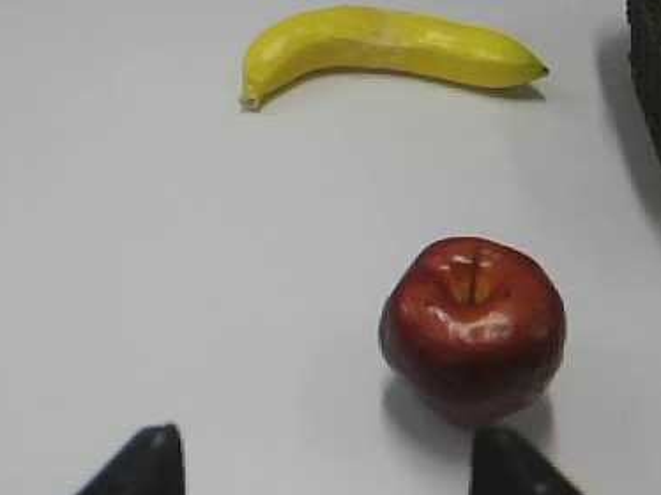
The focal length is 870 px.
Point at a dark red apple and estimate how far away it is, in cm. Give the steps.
Position in the image: (472, 324)
Edge pixels: (411, 263), (541, 393)
Span in the image = √((541 − 411)² + (393 − 263)²) = 184 px
Real span ≈ 7.0 cm
Depth = focal length × real span ÷ span in the image = 870 × 7.0 ÷ 184 = 33.1 cm
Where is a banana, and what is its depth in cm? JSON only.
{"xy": [384, 50], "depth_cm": 50.6}
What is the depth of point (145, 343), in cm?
39.9
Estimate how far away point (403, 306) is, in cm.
33.5
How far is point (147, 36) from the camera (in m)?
0.55
